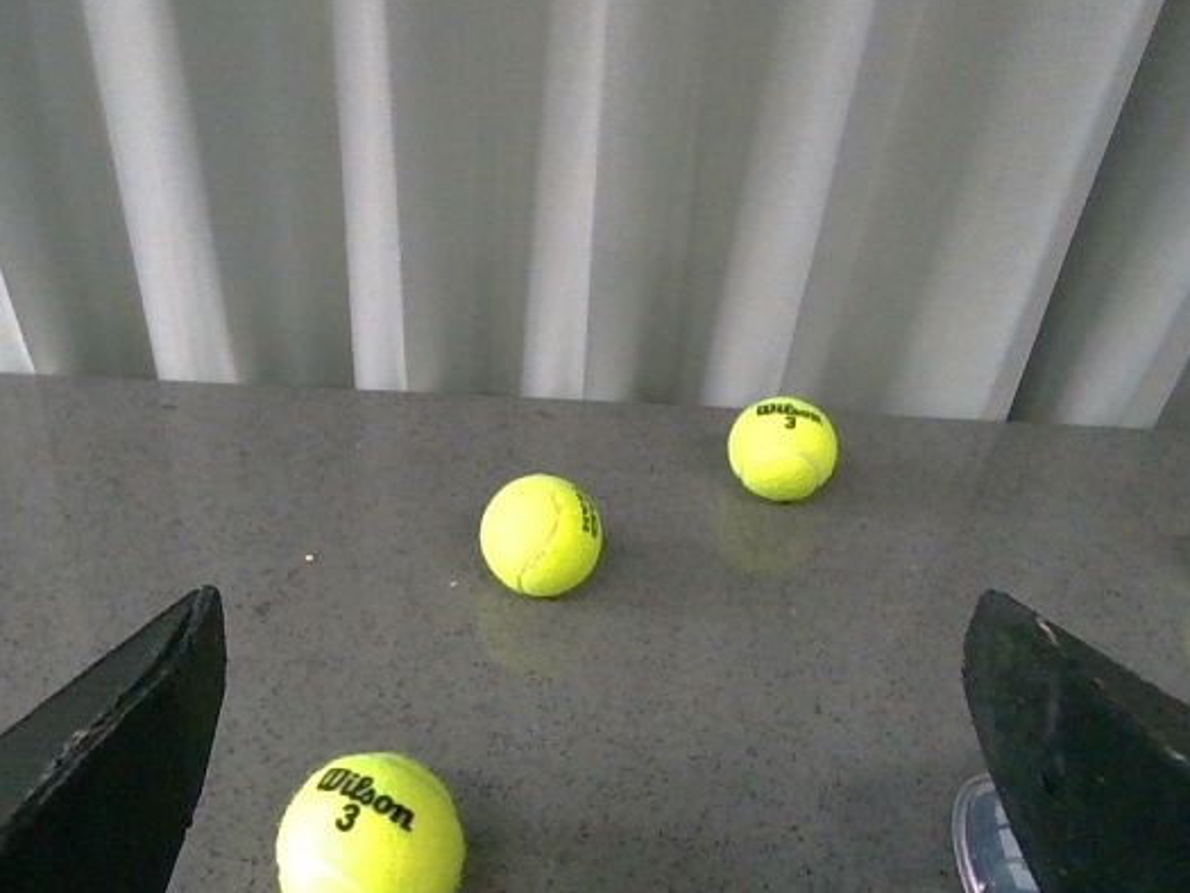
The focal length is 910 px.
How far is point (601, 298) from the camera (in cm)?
66.3
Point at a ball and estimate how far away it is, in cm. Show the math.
Position in the image: (372, 842)
Edge pixels: (277, 853), (463, 853)
Span in pixels = 463 − 277 = 186 px
Real span ≈ 6.7 cm
Distance = focal length × real span ÷ span in pixels = 910 × 6.7 ÷ 186 = 32.8 cm
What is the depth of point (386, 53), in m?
0.56
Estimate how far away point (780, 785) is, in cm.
40.9
